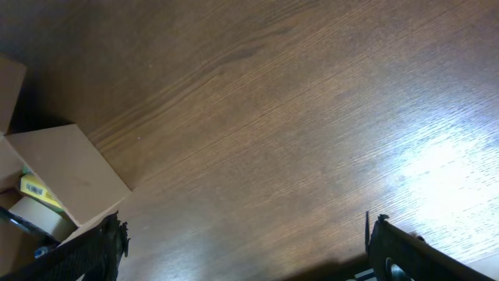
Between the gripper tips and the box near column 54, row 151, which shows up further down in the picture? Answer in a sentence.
The gripper tips are further down in the picture.

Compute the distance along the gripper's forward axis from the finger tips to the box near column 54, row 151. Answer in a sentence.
Looking down the gripper's axis, the fingertips are behind the box near column 54, row 151 by 8.4 inches.

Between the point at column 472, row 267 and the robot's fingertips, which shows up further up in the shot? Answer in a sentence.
The robot's fingertips are further up in the shot.

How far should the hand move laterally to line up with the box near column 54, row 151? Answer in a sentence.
The lateral move that lines the hand up with the box near column 54, row 151 is 9.8 inches left.

